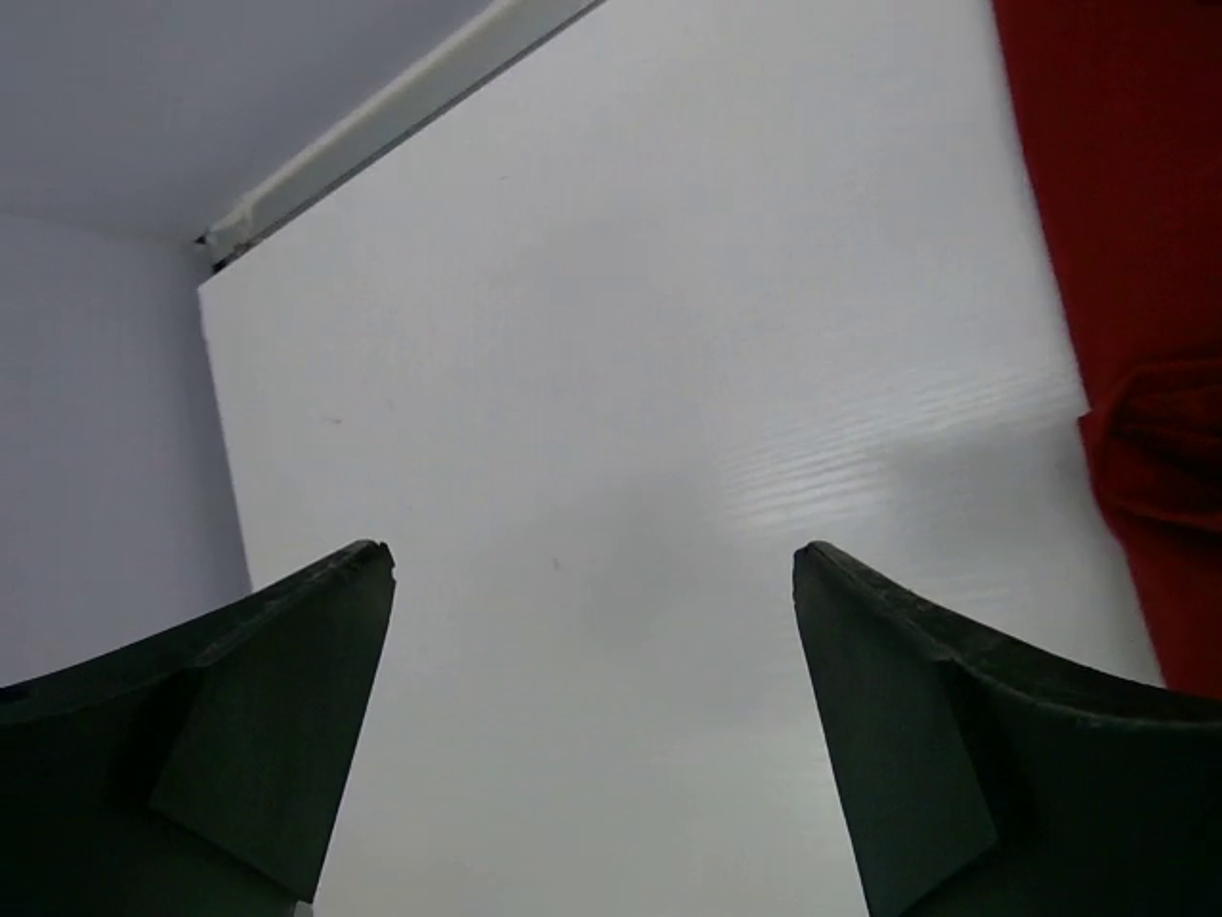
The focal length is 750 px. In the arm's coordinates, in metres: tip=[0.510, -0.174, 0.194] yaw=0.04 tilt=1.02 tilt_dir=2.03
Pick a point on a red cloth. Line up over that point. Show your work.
Red cloth: at (1114, 77)
Spot straight below the gripper: (843, 510)
Offset right in the image ≈ 0.089 m
Offset up in the image ≈ 0.132 m
Image right, in the arm's axes = (cos(yaw), sin(yaw)) = (cos(0.04), sin(0.04)) = (0.999, 0.040)
Image up, in the arm's axes = (-sin(yaw), cos(yaw)) = (-0.040, 0.999)
Move = offset right × image right + offset up × image up = 0.089 × (0.999, 0.040) + 0.132 × (-0.040, 0.999) = (0.084, 0.135) m
New position = tip + move = (0.510, -0.174) + (0.084, 0.135) = (0.594, -0.039) m
Distance to move = √(0.084² + 0.135²) = 0.159 m
Lined up before the move (within 0.02 m)? 0.159 ≥ 0.02, so no
